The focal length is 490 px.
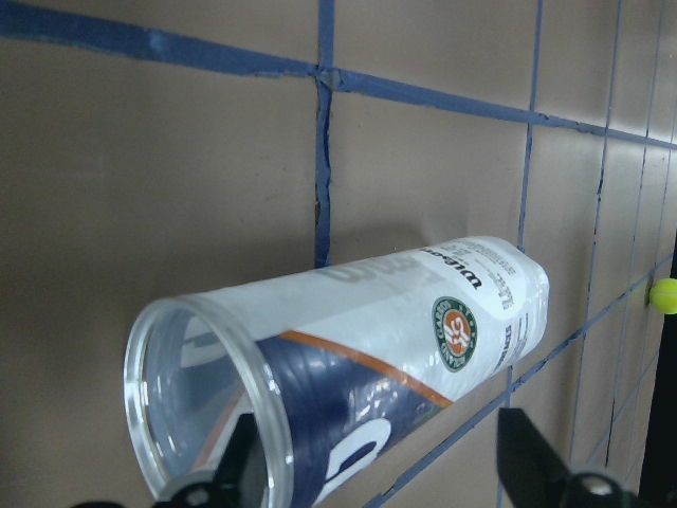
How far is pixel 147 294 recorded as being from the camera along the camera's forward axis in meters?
0.168

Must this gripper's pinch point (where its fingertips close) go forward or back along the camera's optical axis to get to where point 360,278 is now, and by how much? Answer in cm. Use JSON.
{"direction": "forward", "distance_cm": 2.4}

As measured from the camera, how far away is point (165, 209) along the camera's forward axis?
6.64 inches

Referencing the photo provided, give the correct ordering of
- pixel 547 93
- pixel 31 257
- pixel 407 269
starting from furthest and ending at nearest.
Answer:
pixel 547 93
pixel 407 269
pixel 31 257

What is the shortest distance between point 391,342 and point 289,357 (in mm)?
45

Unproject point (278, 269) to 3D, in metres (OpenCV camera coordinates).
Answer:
(-0.028, 0.007, 0.212)

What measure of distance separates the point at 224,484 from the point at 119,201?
0.094 meters

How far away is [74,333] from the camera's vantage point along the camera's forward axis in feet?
0.498

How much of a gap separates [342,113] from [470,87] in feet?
0.415

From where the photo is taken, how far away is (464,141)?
31.9cm

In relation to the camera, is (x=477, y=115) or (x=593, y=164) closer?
(x=477, y=115)

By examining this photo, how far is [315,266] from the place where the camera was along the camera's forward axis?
0.753 feet

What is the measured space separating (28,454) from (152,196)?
0.286 ft

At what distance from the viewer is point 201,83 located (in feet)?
0.565

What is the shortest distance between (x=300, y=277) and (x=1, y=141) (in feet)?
0.315

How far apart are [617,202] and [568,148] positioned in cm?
23.5

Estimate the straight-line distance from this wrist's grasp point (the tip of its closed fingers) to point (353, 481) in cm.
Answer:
13.6

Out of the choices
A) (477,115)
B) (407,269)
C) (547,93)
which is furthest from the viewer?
(547,93)

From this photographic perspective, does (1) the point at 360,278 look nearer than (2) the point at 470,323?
Yes

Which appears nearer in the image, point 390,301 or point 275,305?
point 275,305

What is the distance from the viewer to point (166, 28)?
16.0cm

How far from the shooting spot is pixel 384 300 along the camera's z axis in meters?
0.179

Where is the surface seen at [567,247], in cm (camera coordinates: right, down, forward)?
(23.7, -0.6, 51.6)

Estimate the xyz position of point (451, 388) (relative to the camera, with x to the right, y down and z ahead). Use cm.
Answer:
(4.3, 5.4, 19.3)

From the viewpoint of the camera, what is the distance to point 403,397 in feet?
0.548

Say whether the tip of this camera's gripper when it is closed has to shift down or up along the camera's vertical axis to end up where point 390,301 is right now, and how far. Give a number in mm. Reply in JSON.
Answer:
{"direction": "up", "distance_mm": 41}

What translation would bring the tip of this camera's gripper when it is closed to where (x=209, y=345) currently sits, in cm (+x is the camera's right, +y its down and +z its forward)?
(-6.1, -2.4, 2.0)
